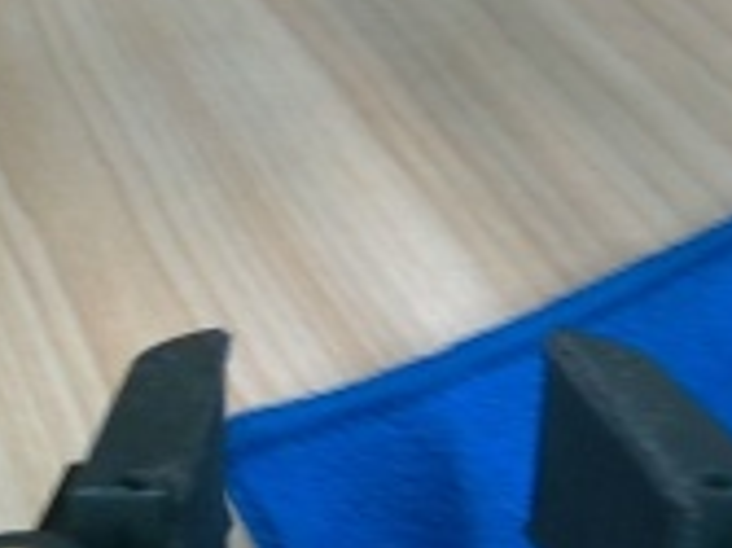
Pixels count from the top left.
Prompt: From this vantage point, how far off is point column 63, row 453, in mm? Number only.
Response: 151

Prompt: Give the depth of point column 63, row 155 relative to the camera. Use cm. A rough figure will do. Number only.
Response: 19

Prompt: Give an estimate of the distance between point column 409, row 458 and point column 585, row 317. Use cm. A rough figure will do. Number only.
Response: 4

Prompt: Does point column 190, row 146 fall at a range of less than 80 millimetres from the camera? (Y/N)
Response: N.

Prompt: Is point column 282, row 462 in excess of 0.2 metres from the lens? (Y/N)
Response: N.

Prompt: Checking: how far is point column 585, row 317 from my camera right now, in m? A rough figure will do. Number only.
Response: 0.16

